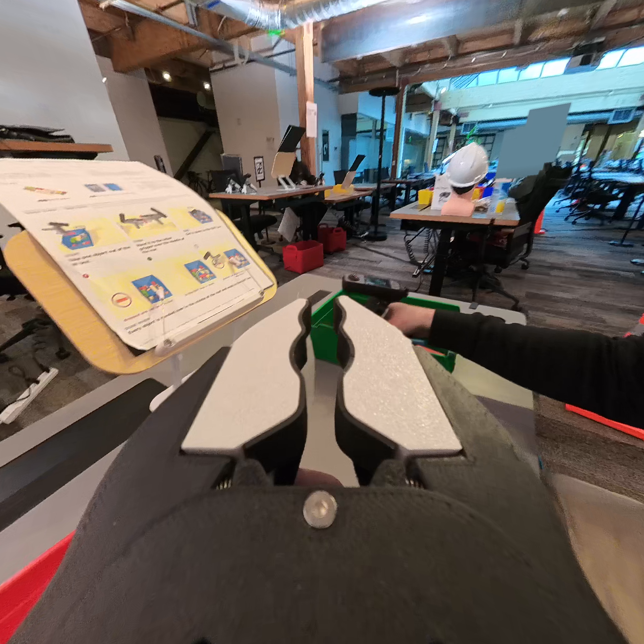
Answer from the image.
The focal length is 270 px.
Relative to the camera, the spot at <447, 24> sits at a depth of 3155 millimeters.
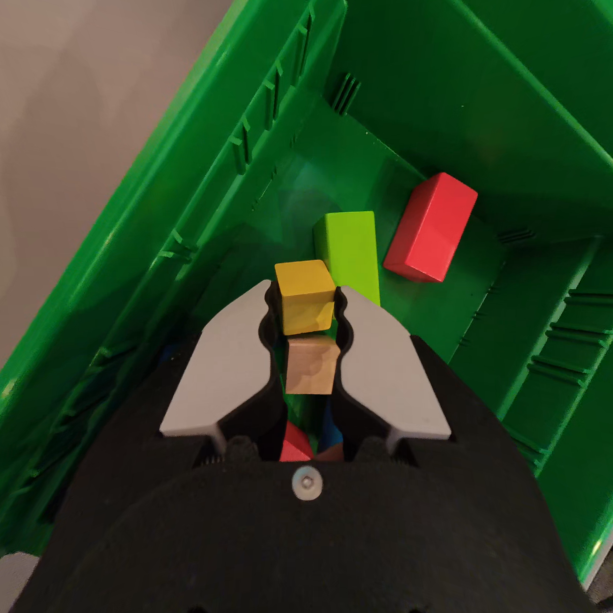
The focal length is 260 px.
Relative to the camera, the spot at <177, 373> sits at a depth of 76 millimeters.
